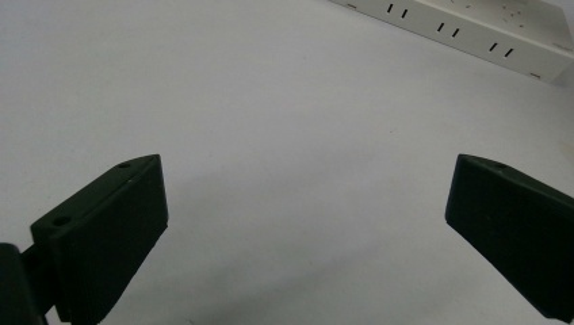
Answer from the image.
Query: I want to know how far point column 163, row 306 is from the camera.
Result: 11.2 cm
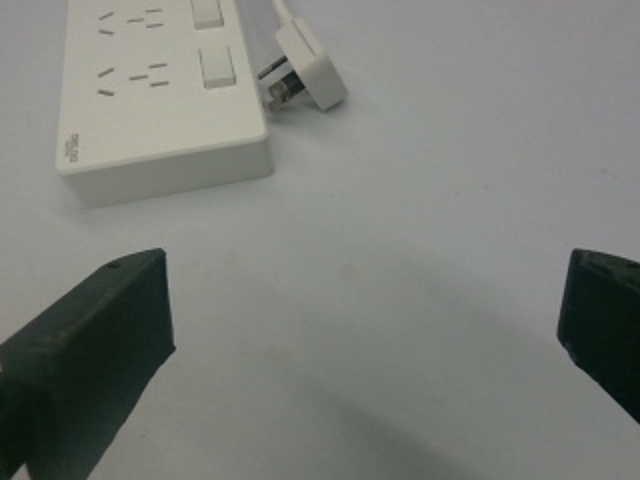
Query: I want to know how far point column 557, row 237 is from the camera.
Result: 18.7 cm
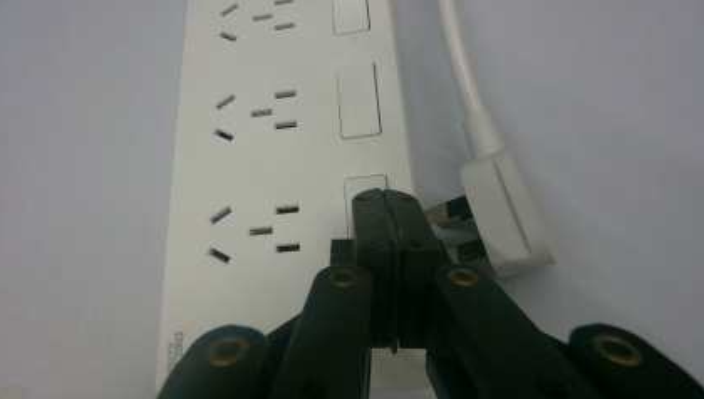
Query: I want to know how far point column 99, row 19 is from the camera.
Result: 19.5 cm
